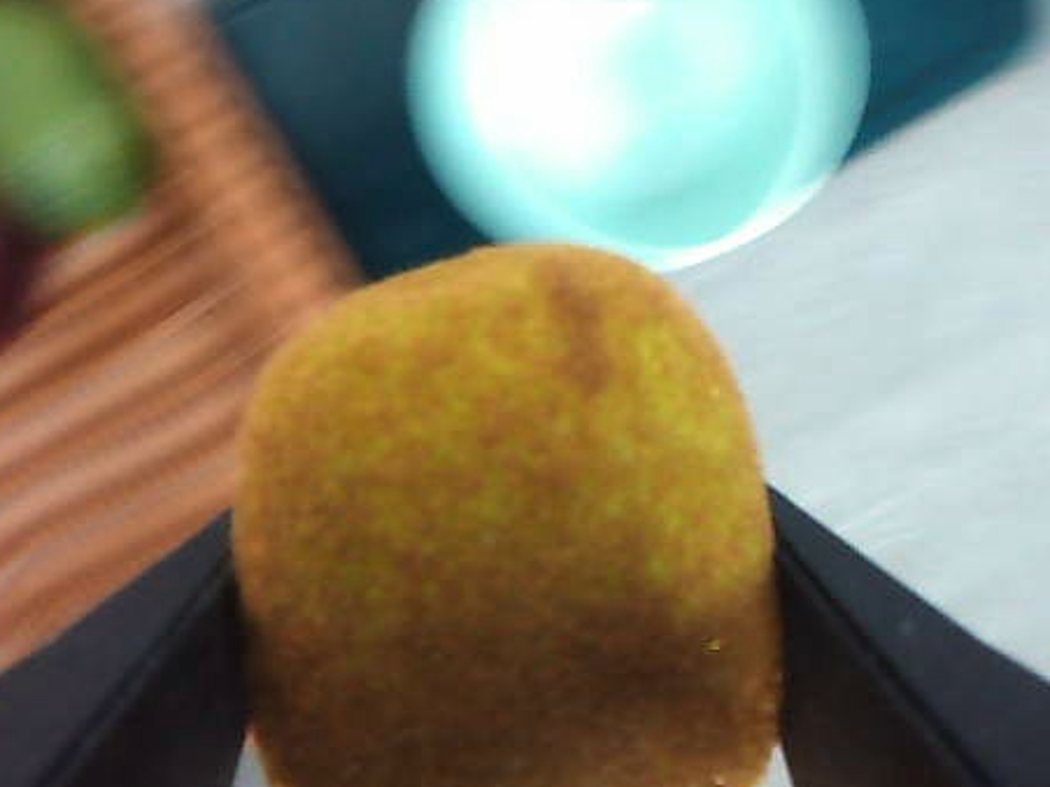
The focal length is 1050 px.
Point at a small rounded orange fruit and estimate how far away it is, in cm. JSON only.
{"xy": [504, 520], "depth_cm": 9.2}
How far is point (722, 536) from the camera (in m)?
0.10
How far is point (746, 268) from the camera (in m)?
0.37
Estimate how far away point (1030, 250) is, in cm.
36.1
